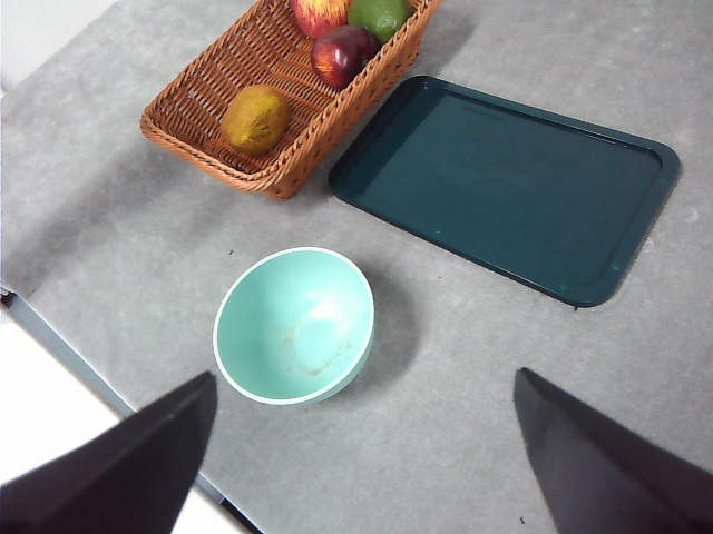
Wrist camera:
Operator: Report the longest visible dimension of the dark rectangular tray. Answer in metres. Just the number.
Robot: 0.268
